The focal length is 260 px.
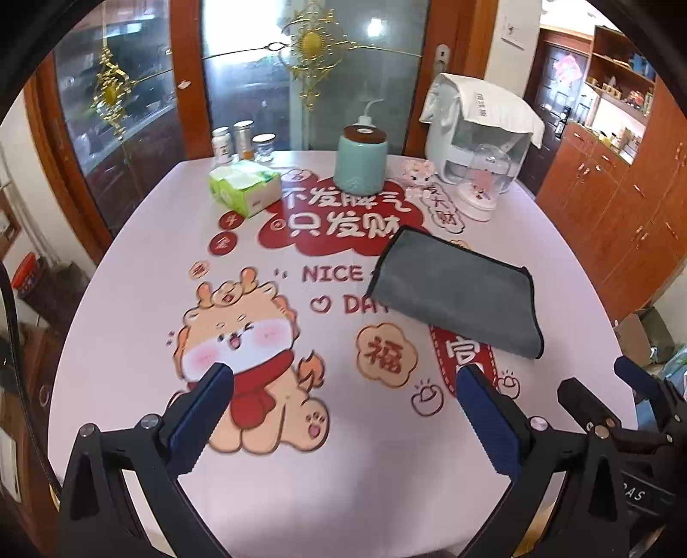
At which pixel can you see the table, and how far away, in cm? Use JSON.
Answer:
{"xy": [365, 450], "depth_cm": 25.7}

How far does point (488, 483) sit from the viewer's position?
0.224 meters

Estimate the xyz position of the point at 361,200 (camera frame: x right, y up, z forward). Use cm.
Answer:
(4.3, 19.2, 53.8)

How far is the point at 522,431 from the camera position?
6.0 centimetres

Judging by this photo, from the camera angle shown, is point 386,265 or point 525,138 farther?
point 525,138

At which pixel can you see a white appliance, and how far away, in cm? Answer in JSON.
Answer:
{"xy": [476, 128], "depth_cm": 49.5}

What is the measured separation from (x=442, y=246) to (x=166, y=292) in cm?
48.5

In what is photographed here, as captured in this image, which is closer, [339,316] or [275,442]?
[275,442]

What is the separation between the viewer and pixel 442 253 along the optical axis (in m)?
0.441

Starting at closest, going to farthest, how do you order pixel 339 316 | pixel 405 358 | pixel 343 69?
pixel 405 358 < pixel 339 316 < pixel 343 69

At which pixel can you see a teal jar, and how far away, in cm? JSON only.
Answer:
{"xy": [360, 161], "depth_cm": 47.9}

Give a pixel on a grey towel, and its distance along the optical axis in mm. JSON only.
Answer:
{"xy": [461, 292], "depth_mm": 392}

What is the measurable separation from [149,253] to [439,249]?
55.1 cm

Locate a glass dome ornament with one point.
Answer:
[483, 184]

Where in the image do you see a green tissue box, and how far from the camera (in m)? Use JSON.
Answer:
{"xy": [244, 189], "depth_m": 0.438}

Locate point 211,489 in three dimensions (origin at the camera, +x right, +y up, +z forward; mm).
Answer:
(-147, -225, 209)

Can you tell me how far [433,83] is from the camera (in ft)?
1.657

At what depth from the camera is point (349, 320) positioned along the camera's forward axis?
1.181ft

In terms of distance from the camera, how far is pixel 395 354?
333mm

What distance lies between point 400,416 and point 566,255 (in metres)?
0.615

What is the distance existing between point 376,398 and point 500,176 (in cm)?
51.7

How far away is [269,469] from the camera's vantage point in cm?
23.5

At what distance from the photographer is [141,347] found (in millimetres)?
303
